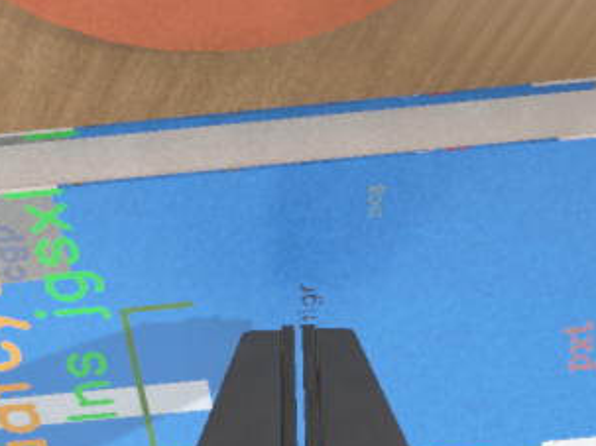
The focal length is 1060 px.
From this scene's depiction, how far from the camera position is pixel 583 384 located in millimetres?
168

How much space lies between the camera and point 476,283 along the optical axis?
0.16 meters

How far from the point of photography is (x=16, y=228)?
0.15 meters

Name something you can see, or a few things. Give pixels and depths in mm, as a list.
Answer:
- book (83,323): 157 mm

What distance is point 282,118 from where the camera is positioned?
0.16 meters

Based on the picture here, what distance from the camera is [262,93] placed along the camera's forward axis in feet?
0.51

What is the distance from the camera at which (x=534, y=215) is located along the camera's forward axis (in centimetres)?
15.0

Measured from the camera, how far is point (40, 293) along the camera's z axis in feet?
0.51

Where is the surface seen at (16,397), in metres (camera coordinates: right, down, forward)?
(-0.044, 0.027, 0.165)

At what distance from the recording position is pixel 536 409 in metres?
0.17
